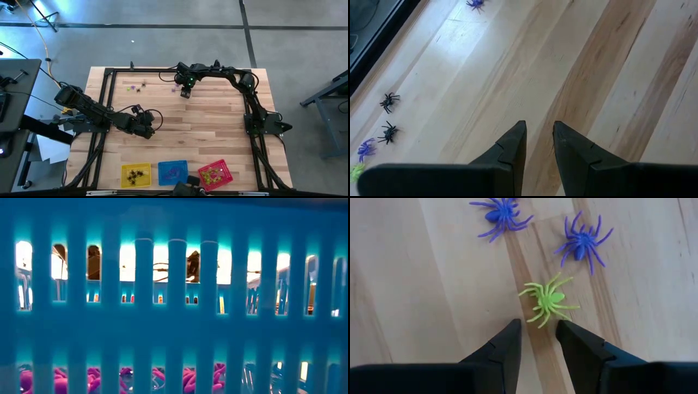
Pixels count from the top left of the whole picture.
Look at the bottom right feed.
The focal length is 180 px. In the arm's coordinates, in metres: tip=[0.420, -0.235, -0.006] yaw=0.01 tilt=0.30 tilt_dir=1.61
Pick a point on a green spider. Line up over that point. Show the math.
Green spider: at (548, 300)
Spot straight below the gripper: (544, 326)
Offset right in the image ≈ 0.002 m
Offset up in the image ≈ 0.017 m
Image right, in the arm's axes = (cos(yaw), sin(yaw)) = (cos(0.01), sin(0.01)) = (1.000, 0.010)
Image up, in the arm's axes = (-sin(yaw), cos(yaw)) = (-0.010, 1.000)
Move = offset right × image right + offset up × image up = 0.002 × (1.000, 0.010) + 0.017 × (-0.010, 1.000) = (0.002, 0.017) m
New position = tip + move = (0.420, -0.235) + (0.002, 0.017) = (0.422, -0.218) m
Distance to move = √(0.002² + 0.017²) = 0.017 m
Lined up to begin with (within 0.02 m)? 0.017 < 0.02, so yes
